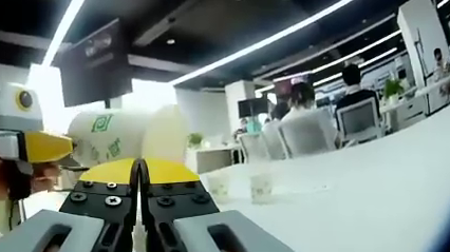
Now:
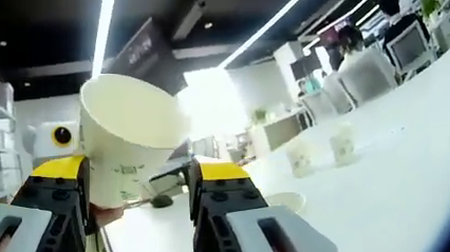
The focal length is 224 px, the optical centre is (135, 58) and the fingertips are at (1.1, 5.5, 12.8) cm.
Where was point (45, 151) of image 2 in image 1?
[8, 111]
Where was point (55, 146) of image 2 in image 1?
[18, 108]
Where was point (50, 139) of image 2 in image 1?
[14, 101]
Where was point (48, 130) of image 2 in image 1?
[13, 91]
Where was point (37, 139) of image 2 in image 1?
[1, 97]
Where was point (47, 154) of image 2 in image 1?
[9, 113]
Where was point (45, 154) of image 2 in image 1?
[8, 113]
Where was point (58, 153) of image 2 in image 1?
[21, 115]
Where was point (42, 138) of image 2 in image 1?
[7, 98]
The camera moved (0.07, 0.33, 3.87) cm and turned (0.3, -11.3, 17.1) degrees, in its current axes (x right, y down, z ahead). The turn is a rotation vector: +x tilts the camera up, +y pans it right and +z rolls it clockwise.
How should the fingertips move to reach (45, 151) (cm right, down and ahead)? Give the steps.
In image 1: (8, 111)
Lens distortion: too large to triangulate
Estimated depth ≈ 22.7 cm
Right of the camera ≈ -10.3 cm
Down from the camera ≈ 10.7 cm
Offset = (right, down, depth) - fingertips = (-10.3, 10.7, 22.7) - (1.1, 5.5, 12.8) = (-11.4, 5.2, 9.9) cm
Would the fingertips close on that exact spot? no
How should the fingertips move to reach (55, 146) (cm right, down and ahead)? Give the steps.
In image 1: (18, 108)
Lens distortion: too large to triangulate
Estimated depth ≈ 23.5 cm
Right of the camera ≈ -9.3 cm
Down from the camera ≈ 10.2 cm
Offset = (right, down, depth) - fingertips = (-9.3, 10.2, 23.5) - (1.1, 5.5, 12.8) = (-10.4, 4.7, 10.7) cm
Would the fingertips close on that exact spot? no
